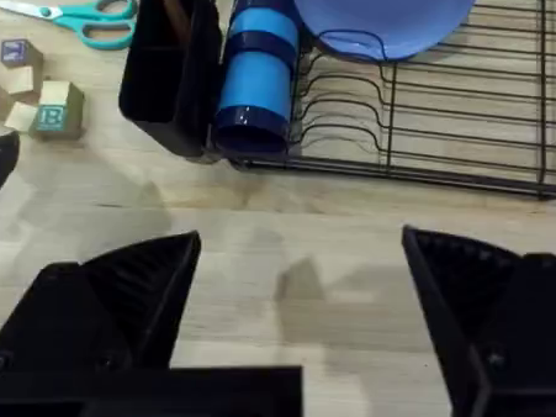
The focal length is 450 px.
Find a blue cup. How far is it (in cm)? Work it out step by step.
Pixel: (253, 116)
Opposite edges: (249, 152), (258, 51)
Size in the image = sqrt((258 - 249)^2 + (152 - 51)^2) = 101 px
True size: about 9.9 cm
Distance = focal length * true size / size in the image = 450 * 9.9 / 101 = 44.1 cm
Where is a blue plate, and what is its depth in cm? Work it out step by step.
Pixel: (403, 15)
Opposite edges: (303, 21), (461, 21)
Size in the image = 461 - 303 = 158 px
True size: about 16.0 cm
Distance = focal length * true size / size in the image = 450 * 16.0 / 158 = 45.6 cm
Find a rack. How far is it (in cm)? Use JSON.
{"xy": [471, 117], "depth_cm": 50.7}
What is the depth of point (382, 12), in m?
0.475
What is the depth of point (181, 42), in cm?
46.7
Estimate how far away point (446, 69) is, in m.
0.522
